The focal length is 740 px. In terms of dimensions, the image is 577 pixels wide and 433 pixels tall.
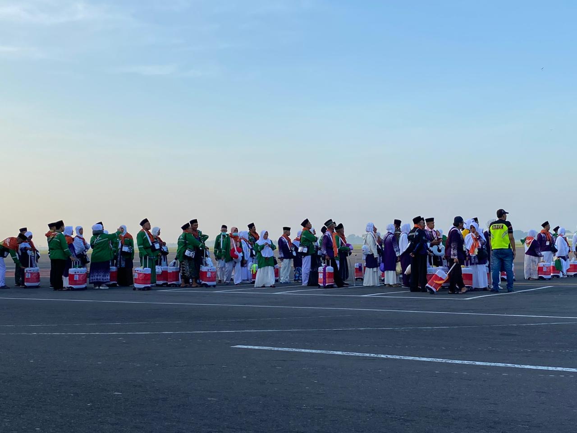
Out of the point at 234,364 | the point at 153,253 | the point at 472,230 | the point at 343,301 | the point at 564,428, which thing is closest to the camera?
the point at 564,428

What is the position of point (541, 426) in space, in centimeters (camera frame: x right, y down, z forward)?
(186, 154, 548)

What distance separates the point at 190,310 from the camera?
15.3 metres

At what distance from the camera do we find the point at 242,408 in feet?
19.8

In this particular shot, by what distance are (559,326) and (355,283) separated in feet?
47.6

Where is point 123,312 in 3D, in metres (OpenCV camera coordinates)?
(-3.31, 1.93, 14.96)

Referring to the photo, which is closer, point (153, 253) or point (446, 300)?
point (446, 300)

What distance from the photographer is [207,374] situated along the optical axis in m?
7.52

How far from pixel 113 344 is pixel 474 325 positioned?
5693 mm

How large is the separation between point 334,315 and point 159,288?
1145 cm

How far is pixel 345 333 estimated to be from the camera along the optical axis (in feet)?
36.0

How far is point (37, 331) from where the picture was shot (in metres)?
11.4

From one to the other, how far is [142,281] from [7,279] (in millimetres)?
11596

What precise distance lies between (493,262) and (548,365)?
12.4m

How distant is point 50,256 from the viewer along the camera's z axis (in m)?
23.6

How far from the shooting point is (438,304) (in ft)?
53.8

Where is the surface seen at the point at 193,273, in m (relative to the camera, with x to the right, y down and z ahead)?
(-3.16, 1.88, 24.69)

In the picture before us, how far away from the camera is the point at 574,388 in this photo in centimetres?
678

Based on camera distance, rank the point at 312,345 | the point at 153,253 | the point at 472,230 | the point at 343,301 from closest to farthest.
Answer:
1. the point at 312,345
2. the point at 343,301
3. the point at 472,230
4. the point at 153,253

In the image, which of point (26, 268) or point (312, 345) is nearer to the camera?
point (312, 345)

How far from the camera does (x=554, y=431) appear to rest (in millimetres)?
5344

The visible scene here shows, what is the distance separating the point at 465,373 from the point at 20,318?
9.23 m
